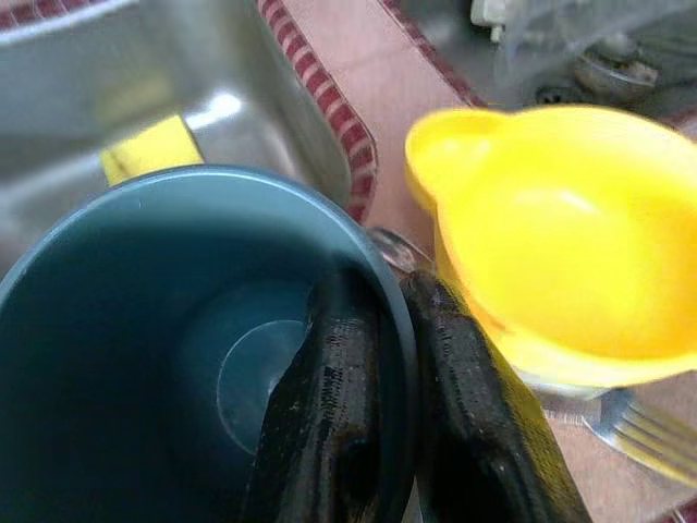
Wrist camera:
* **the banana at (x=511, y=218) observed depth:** Not visible.
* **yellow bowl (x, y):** (x=566, y=229)
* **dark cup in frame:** Yep.
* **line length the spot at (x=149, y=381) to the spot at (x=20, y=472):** 0.039 m.
